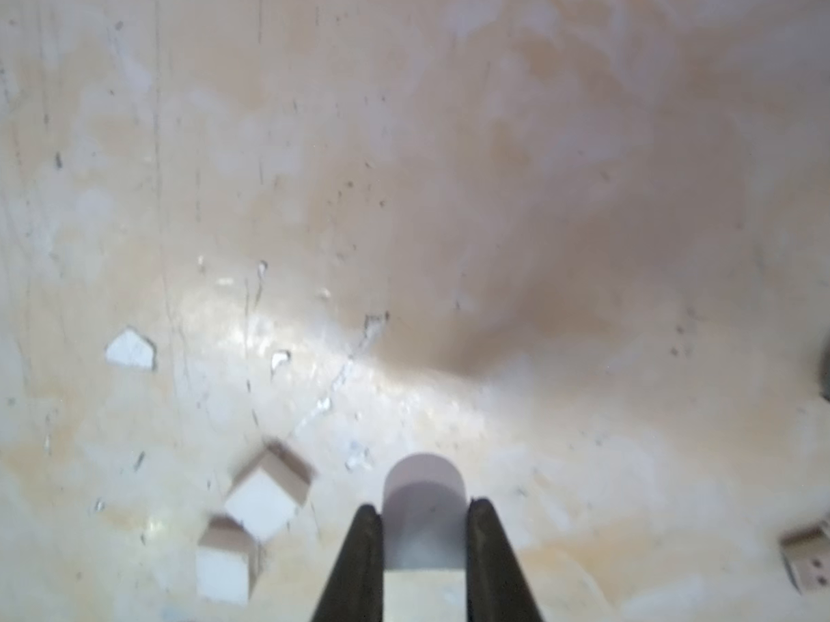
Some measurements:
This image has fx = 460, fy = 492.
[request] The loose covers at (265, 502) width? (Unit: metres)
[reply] Probably around 0.018 metres.
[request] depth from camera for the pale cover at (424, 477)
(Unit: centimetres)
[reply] It's 8.8 centimetres away.
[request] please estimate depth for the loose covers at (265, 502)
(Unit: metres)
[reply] Its depth is about 0.126 metres.
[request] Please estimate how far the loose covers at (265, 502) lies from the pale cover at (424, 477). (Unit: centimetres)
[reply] Around 6.2 centimetres, point to point.
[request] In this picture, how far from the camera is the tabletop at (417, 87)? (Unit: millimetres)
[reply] 101 millimetres.
